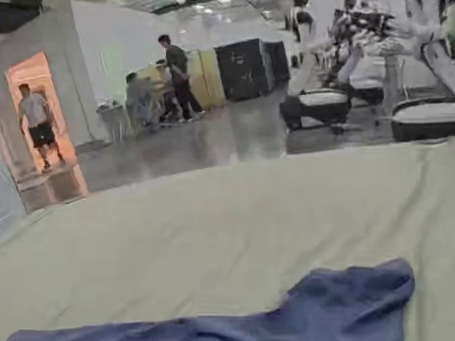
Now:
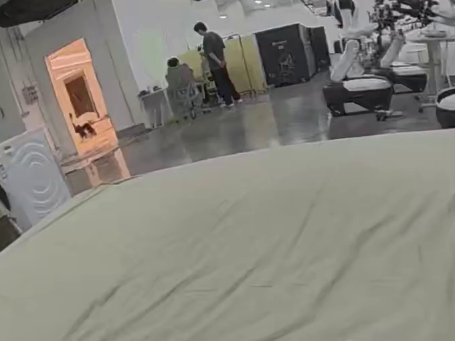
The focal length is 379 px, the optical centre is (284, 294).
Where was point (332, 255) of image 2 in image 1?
[281, 272]
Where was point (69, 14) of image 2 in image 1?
[31, 27]
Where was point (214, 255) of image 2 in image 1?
[165, 274]
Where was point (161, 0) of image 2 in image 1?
[122, 13]
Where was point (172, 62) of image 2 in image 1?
[132, 76]
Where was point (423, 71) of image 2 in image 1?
[380, 84]
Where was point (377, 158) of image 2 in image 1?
[329, 172]
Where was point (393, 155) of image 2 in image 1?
[345, 169]
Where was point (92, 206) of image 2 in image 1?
[47, 225]
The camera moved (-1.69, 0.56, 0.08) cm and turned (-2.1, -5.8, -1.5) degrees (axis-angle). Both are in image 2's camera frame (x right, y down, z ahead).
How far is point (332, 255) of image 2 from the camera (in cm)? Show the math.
In image 1: (281, 272)
Lens distortion: small
Corrected for the turn = (281, 272) rotated by (2.1, 5.8, 1.5) degrees = (320, 258)
Parallax in x = 320 - 332 = -12 px
Pixels from centre = 320 - 284 = 36 px
Depth = (focal length × move right - pixels from centre × move ahead) / parallax = (379 × (-1.69) - 36 × 0.08) / (-12) = (-640.51 - 2.88) / (-12) = -643.39 / (-12) = 53.6 cm
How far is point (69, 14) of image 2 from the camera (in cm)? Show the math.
In image 1: (31, 27)
Lens distortion: too large to triangulate
Estimated depth ≈ 513.7 cm
